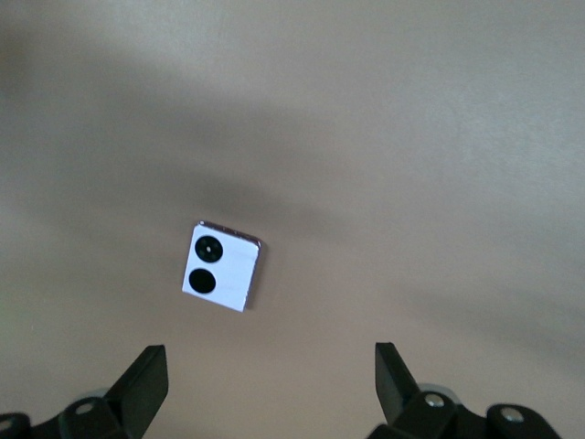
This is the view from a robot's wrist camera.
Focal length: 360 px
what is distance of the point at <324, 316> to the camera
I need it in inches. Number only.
15.4
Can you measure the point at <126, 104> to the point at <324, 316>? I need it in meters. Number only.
0.308
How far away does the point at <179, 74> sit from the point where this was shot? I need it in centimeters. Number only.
34.8
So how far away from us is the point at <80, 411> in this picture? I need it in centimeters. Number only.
10.1
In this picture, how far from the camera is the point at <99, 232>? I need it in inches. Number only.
16.3
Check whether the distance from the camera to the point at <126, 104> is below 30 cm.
No
